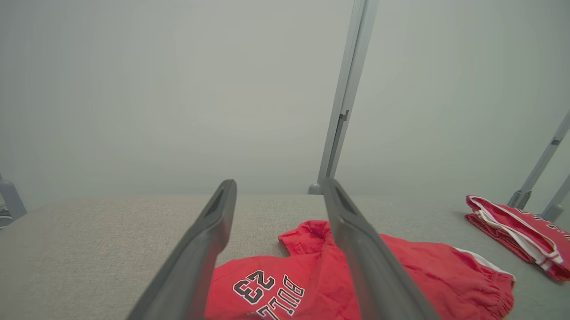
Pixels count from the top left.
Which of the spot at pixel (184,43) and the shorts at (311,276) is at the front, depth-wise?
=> the shorts at (311,276)
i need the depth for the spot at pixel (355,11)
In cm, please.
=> ~56.3 cm
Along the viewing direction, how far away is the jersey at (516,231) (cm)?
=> ~36.0 cm
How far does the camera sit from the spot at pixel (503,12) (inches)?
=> ~24.3 in
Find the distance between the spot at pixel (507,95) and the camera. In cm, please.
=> ~74.7 cm
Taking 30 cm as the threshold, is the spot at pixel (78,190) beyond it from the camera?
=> yes
